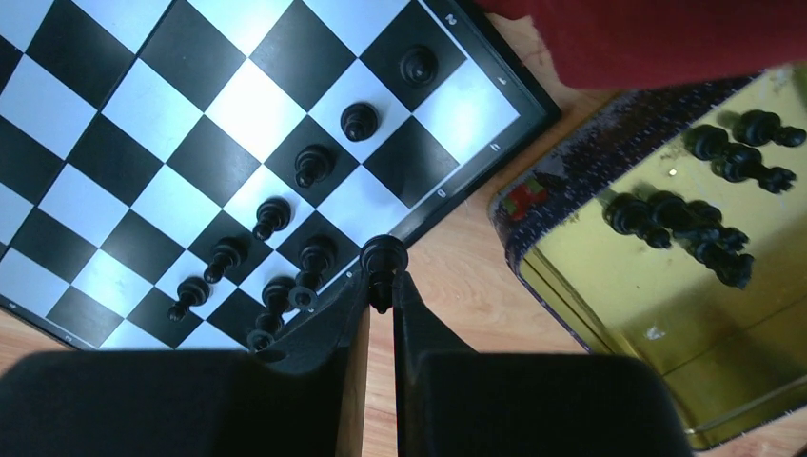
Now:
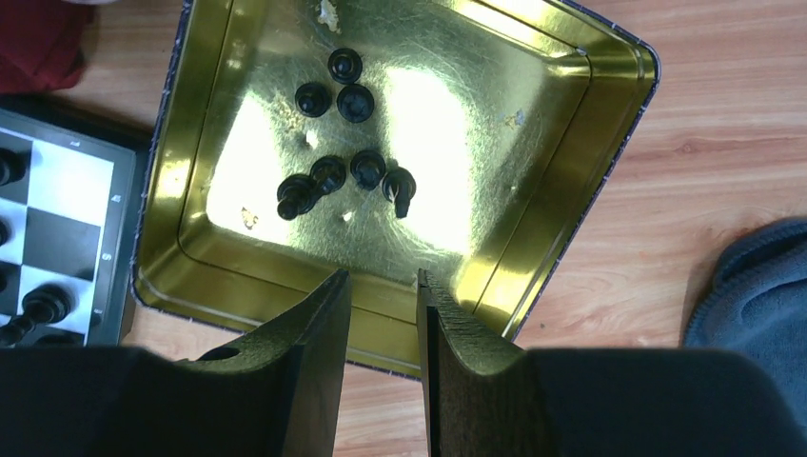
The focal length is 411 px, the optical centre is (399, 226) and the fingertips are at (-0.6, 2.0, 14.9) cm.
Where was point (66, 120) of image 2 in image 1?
[501, 45]
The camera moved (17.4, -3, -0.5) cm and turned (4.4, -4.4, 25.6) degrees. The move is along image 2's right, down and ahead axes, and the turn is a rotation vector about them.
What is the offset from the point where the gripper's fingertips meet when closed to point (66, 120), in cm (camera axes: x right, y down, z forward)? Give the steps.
Same point in image 1: (501, 45)
Lens distortion: small
With the camera's turn undone = (501, 45) rotated by (-4.4, 4.4, -25.6) degrees = (450, 46)
Disparity in x = 450 − 66 = 384 px
Pixels from centre = 450 − 399 = 51 px
Depth = (focal length × move right − pixels from centre × move ahead) ÷ disparity = (411 × 17.4 − 51 × (-0.5)) ÷ 384 = (7151.4 − (-25.5)) ÷ 384 = 7176.9 ÷ 384 = 18.7 cm
Right of the camera ≈ -15.4 cm
Down from the camera ≈ -4.9 cm
Offset = (right, down, depth) − fingertips = (-15.4, -4.9, 18.7) − (-0.6, 2.0, 14.9) = (-14.8, -6.9, 3.8) cm
Between the fingers? no
